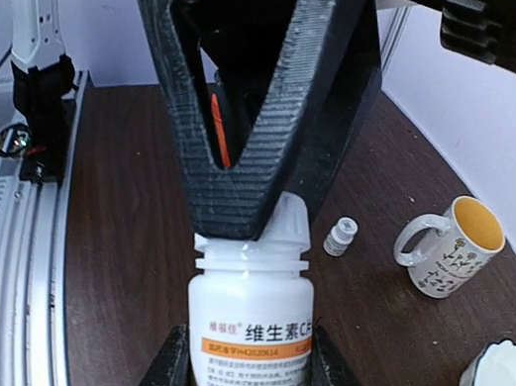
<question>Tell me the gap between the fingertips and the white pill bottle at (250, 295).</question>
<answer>approx 3.5 cm</answer>
